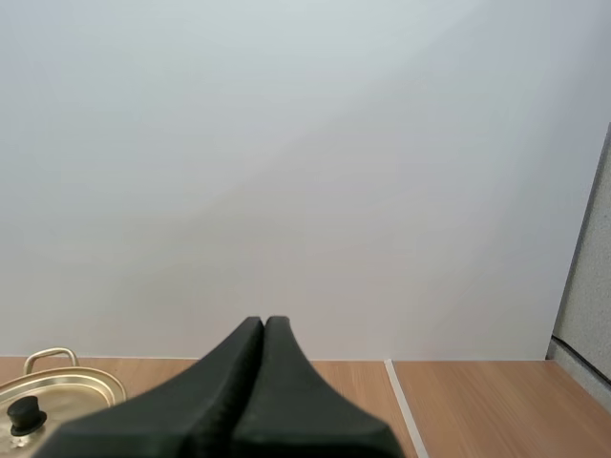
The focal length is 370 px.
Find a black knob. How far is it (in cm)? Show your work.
Location: (24, 412)
Edges: (17, 401), (32, 431)
Size in the image = sqrt((32 - 17)**2 + (431 - 401)**2) = 34 px
Real size ~ 3.2 cm
Distance = focal length * real size / size in the image = 370 * 3.2 / 34 = 34.8 cm
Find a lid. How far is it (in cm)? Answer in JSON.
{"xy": [43, 400], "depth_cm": 38.2}
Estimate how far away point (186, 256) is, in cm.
51.2
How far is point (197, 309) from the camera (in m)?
0.54
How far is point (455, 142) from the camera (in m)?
0.47
